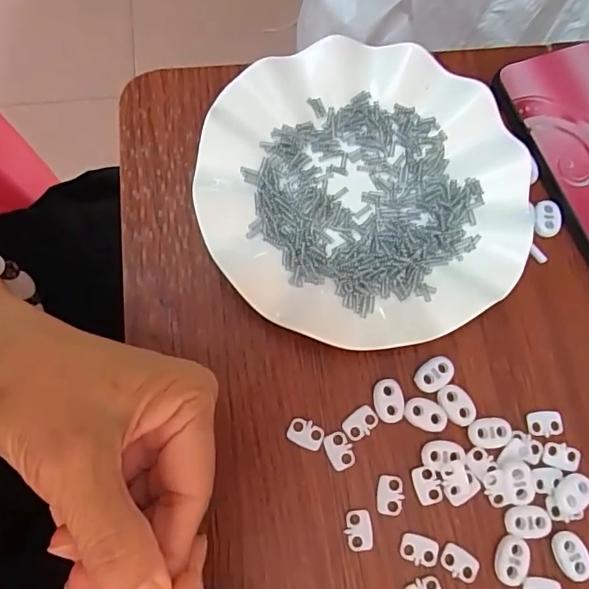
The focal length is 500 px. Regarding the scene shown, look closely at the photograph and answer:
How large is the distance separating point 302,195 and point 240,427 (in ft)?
0.45

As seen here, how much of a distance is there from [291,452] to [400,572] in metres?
0.08

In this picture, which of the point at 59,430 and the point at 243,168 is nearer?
the point at 59,430

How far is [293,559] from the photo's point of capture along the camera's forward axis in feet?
0.81

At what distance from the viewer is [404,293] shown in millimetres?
273

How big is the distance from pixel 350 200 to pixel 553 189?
0.408 ft

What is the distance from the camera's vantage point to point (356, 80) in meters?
0.30

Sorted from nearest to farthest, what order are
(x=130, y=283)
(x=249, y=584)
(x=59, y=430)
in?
(x=59, y=430) → (x=249, y=584) → (x=130, y=283)

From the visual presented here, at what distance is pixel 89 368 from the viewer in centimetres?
17.7

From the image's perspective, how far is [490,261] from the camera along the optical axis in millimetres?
274

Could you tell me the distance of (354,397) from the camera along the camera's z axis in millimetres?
269

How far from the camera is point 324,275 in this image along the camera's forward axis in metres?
0.28

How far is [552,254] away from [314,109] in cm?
16.9

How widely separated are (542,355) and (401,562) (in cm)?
13.7

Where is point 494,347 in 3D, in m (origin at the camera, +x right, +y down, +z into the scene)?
(0.112, 0.030, 0.280)

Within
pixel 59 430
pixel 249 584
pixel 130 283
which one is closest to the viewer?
pixel 59 430

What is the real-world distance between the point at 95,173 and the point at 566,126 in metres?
0.35

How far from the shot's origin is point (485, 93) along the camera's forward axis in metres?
0.30

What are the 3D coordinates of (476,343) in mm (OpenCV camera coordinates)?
(102, 28, 278)

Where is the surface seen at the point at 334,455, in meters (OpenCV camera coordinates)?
(0.021, 0.084, 0.260)

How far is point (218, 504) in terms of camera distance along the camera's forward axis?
0.828 feet

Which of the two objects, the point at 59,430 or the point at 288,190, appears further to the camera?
the point at 288,190

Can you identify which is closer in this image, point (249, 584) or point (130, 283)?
point (249, 584)
